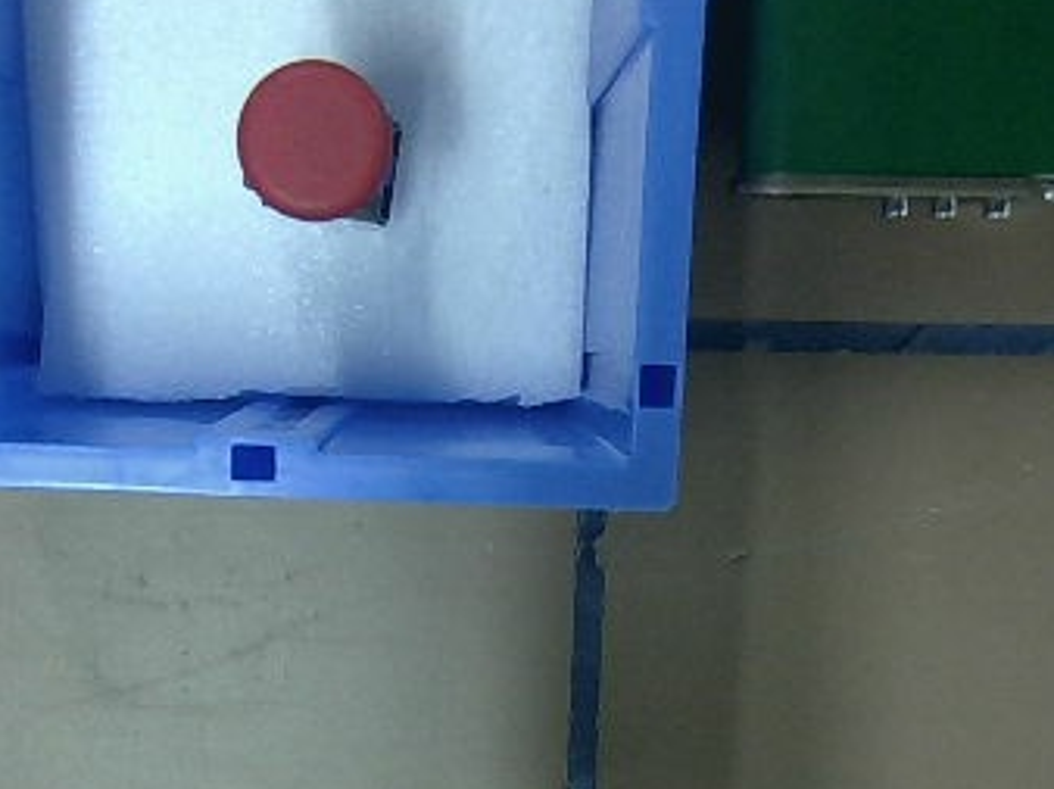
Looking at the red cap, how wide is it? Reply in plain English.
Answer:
3.8cm wide.
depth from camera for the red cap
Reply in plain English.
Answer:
It's roughly 35.7cm from the lens.
